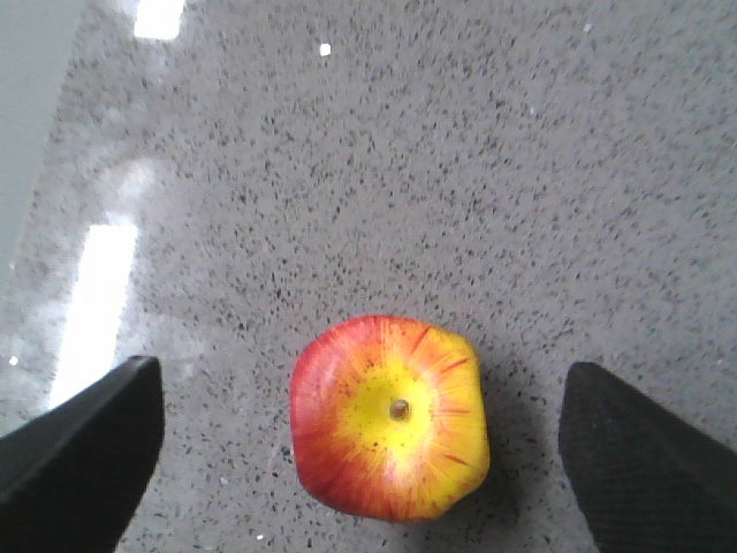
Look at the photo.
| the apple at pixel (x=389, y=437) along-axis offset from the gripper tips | 3.8 centimetres |
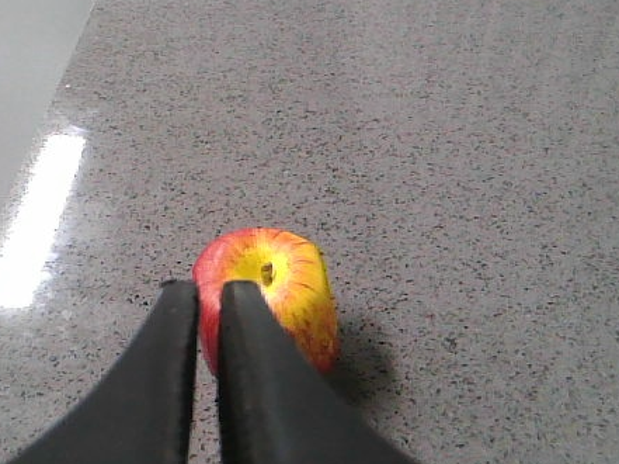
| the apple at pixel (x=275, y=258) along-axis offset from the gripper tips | 17.3 centimetres |
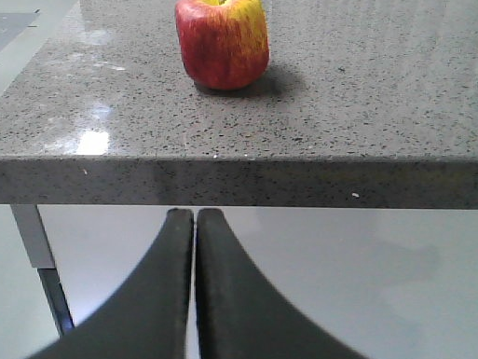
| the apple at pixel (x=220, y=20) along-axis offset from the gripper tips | 20.2 centimetres |
